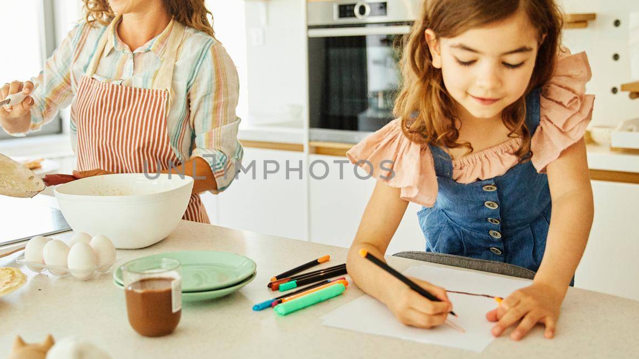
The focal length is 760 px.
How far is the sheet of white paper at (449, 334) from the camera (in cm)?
107.6
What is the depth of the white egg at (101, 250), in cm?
127.6
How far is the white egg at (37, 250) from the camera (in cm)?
130.3
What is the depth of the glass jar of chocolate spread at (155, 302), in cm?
99.5
